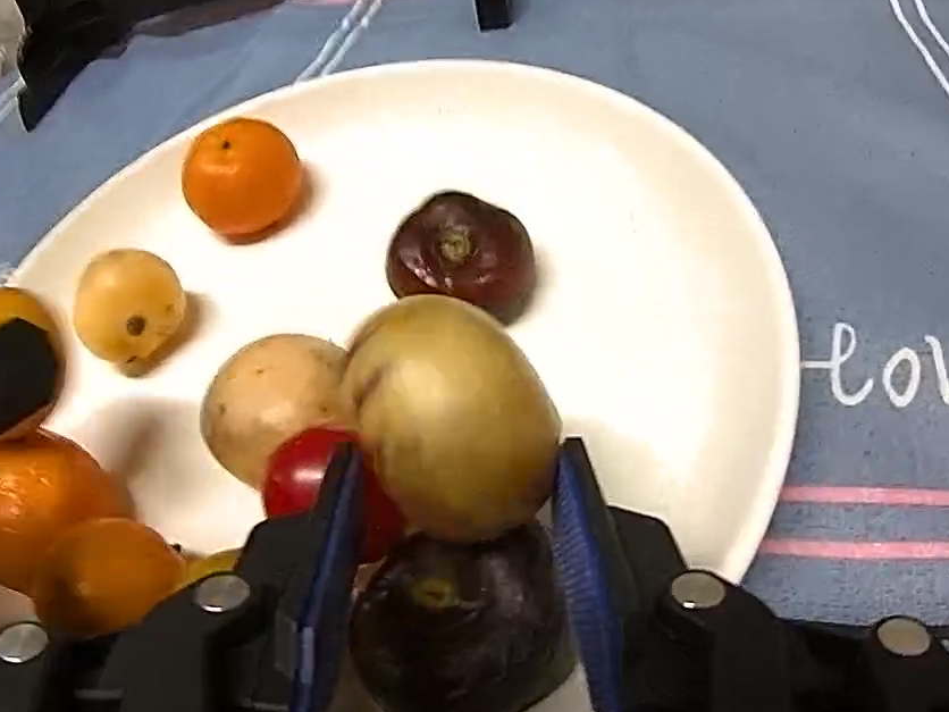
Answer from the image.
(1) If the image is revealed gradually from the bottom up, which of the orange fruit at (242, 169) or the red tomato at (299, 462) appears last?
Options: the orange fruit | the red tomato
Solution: the orange fruit
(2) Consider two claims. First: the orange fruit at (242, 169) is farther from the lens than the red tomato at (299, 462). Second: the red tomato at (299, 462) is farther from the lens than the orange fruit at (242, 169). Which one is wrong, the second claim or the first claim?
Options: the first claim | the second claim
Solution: the second claim
